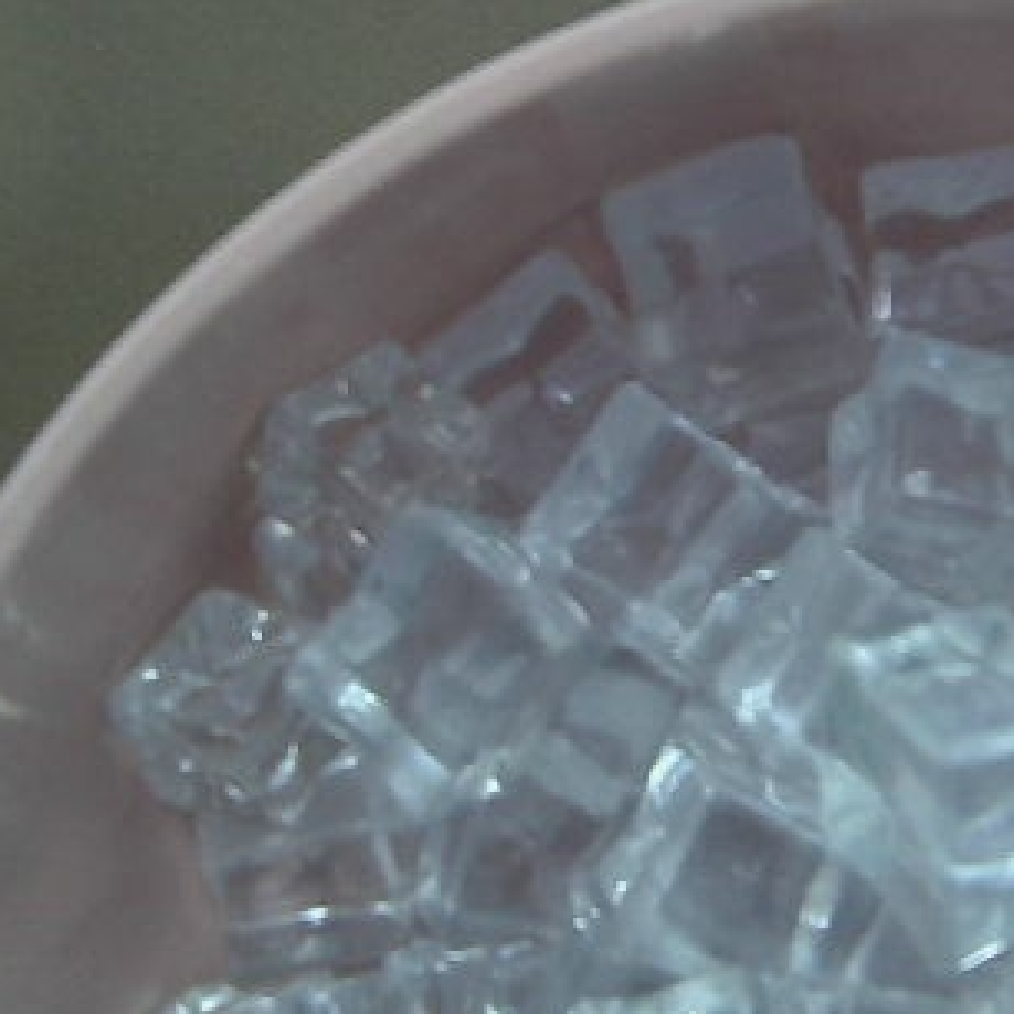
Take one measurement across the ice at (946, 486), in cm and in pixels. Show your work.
Physical size: about 2.7 cm
Endpoints: (930, 588), (968, 349)
Size in the image = sqrt((968 - 930)^2 + (588 - 349)^2) = 242 px
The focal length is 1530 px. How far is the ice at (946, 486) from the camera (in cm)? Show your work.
Depth = focal length * physical size / size in the image = 1530 * 2.7 / 242 = 17.1 cm
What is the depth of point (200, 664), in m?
0.166
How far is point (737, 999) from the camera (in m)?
0.160
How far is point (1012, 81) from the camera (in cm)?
14.7
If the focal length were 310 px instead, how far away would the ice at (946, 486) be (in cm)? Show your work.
Depth = focal length * physical size / size in the image = 310 * 2.7 / 242 = 3.5 cm
